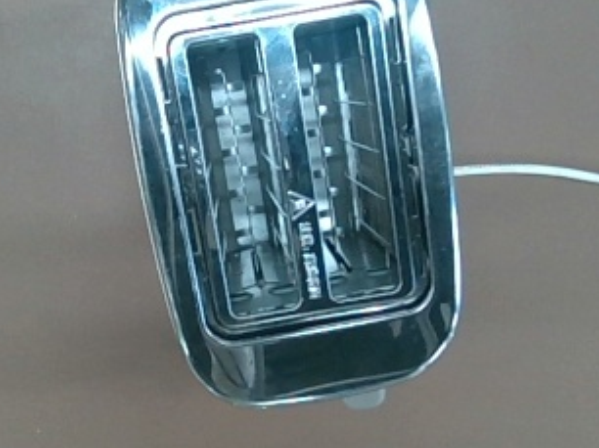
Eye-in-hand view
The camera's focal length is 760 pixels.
- How far away does the spot at x=316, y=188 sit from the point where this was shot (inches)?
- 15.2 inches
- How much distance separates the camera from the spot at x=106, y=263 (inches)?
- 21.9 inches
- For this image, determine the depth of the spot at x=230, y=222. Use inches.
- 20.1 inches
- Quick one: depth of the spot at x=92, y=270 (inches)?
- 21.9 inches
- Which one is more in the foreground, the spot at x=275, y=134 or the spot at x=132, y=241?
- the spot at x=275, y=134
